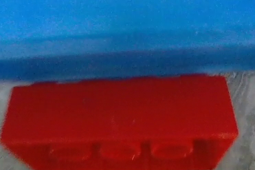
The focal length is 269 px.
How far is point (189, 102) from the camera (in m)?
0.074
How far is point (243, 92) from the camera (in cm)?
10.2
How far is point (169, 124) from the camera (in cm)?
7.1
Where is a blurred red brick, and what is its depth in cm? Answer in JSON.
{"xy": [117, 124], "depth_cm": 7.3}
